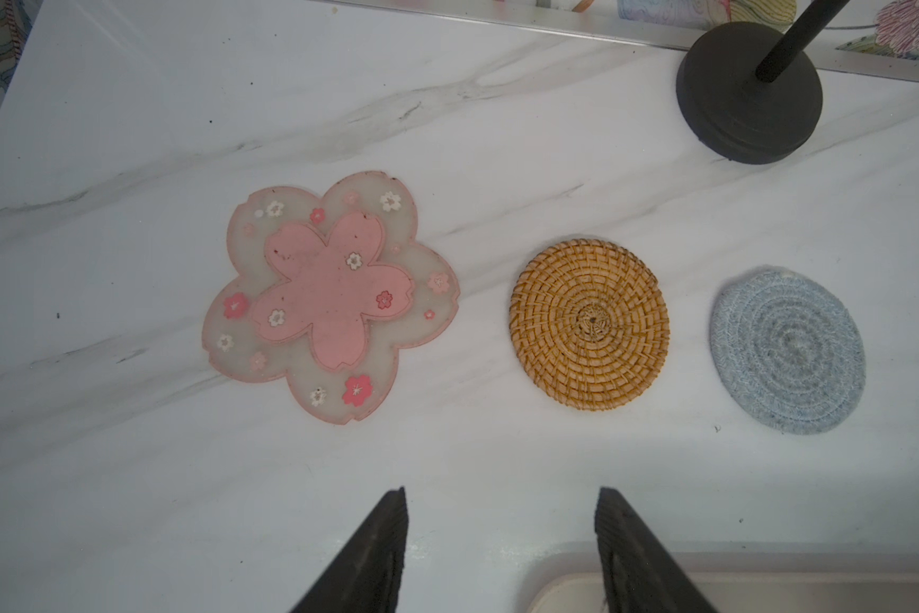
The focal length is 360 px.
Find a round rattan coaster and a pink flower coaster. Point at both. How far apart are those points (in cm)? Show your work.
Round rattan coaster: at (588, 312), depth ≈ 23.7 cm
Pink flower coaster: at (340, 292), depth ≈ 22.9 cm
Gap in the image plane ≈ 16.1 cm
Depth gap = 23.7 - 22.9 = 0.8 cm
Distance = √(gap in the image plane² + depth gap²) = √(16.1² + 0.8²) = 16.1 cm
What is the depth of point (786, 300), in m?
0.251
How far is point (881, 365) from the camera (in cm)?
25.2
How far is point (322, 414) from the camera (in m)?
0.215
